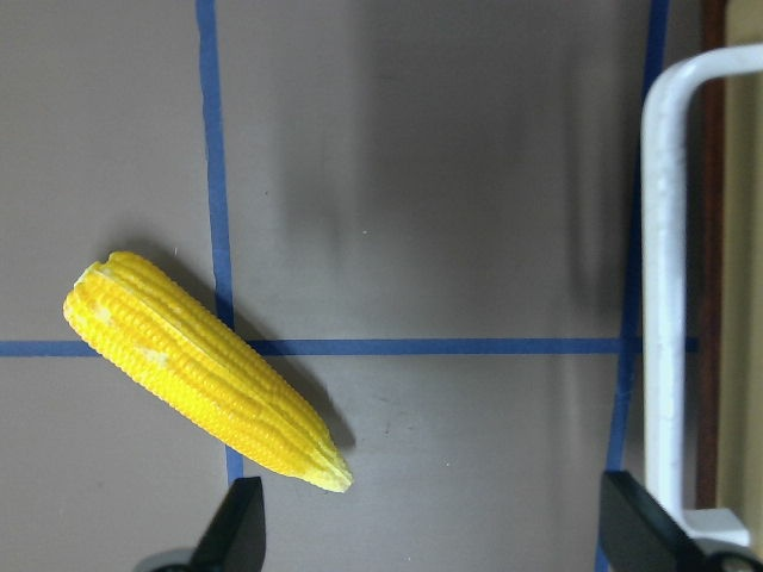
Panning a tight window horizontally from the white bent bar handle toward the corn: is that a pan to the right or left?
left

If you number the objects in this photo along a horizontal line so that the white bent bar handle gets a larger number than the corn, do you start counting from the left or right?
left

Cutting a taut straight cable from the camera to each object, which object, the white bent bar handle or the corn, gets the longer cable?
the corn

If an editor dragged the two together until they overlapped, respecting occlusion by depth, which of the corn or the white bent bar handle would get covered?
the corn

To crop the corn out of the photo while keeping the white bent bar handle, which edge should you trim from: bottom or top?
bottom

